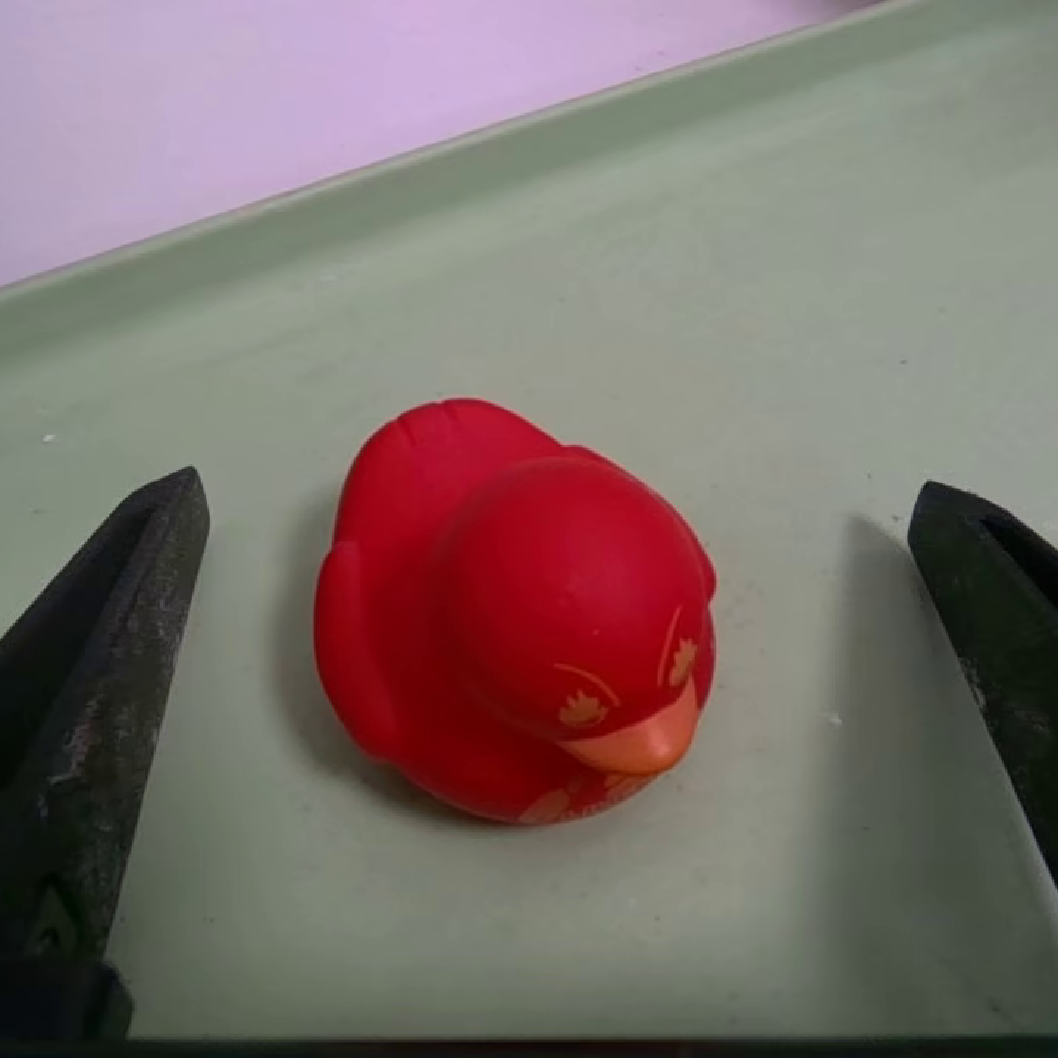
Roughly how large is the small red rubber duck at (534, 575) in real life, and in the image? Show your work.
Physical span ≈ 4.0 cm
Opposite edges: (429, 791), (595, 454)
Apparent span = sqrt((595 - 429)^2 + (791 - 454)^2) = 376 px
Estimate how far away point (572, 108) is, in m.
0.170
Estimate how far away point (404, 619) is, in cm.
10.0
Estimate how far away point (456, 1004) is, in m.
0.101
